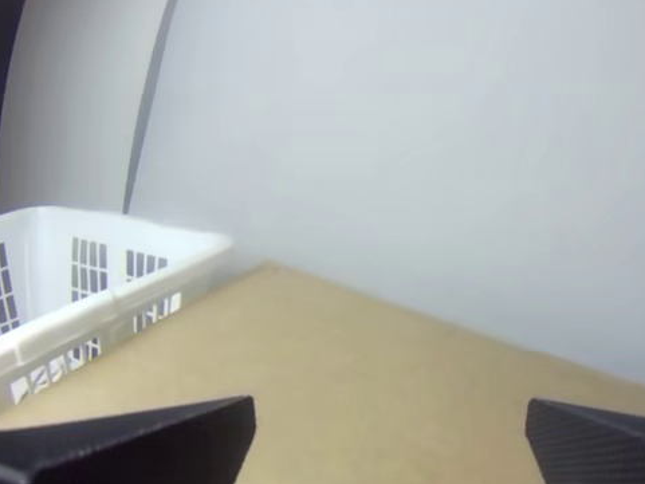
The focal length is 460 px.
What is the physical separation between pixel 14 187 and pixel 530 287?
46.76 inches

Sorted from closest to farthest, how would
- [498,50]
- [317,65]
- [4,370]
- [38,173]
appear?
1. [4,370]
2. [498,50]
3. [317,65]
4. [38,173]

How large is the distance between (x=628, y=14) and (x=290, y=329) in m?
0.616

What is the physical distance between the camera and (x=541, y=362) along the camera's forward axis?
0.461 m

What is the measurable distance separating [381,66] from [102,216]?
0.450 metres

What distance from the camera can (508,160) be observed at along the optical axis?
59.7 cm

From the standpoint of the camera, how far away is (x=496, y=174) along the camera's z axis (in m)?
0.607

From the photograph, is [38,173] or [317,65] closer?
[317,65]

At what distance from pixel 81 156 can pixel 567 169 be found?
3.002 feet

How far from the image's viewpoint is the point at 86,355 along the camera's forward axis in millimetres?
316

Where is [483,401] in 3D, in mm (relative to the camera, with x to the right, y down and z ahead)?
(137, 136, 363)

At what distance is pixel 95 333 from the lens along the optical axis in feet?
1.079

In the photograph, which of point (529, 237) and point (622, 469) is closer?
point (622, 469)

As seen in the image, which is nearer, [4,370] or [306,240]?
[4,370]

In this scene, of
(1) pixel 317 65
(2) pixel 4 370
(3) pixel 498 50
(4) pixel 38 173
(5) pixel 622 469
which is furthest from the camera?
(4) pixel 38 173

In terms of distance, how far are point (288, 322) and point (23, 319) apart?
491 millimetres

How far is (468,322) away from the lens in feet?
2.155

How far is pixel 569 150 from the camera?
1.854ft

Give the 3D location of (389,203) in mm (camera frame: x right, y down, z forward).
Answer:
(96, -57, 667)

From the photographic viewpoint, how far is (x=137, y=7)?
30.95 inches

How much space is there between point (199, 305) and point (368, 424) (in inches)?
7.92

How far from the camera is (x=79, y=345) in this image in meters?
0.311

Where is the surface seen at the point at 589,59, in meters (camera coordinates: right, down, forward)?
(0.356, -0.266, 0.530)
